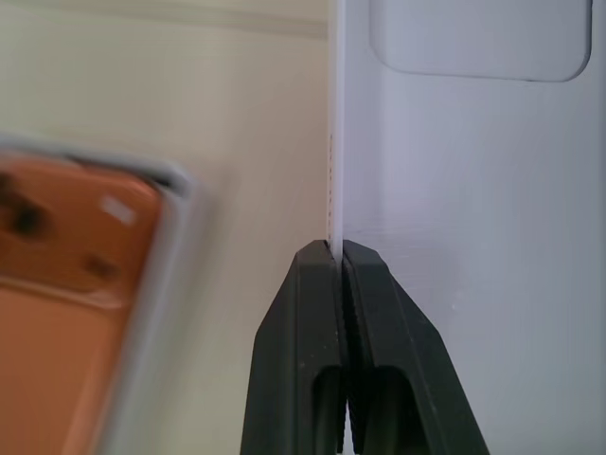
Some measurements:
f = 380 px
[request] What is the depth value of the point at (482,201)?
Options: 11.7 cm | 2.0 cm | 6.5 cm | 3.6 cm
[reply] 11.7 cm
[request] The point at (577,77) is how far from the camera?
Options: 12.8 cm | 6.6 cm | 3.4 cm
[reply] 12.8 cm
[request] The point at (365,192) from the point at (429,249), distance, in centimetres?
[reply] 2.5 cm.
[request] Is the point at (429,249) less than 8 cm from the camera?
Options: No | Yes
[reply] No
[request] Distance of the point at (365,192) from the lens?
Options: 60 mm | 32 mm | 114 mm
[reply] 114 mm
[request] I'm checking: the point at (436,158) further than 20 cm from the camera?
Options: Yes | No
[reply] No
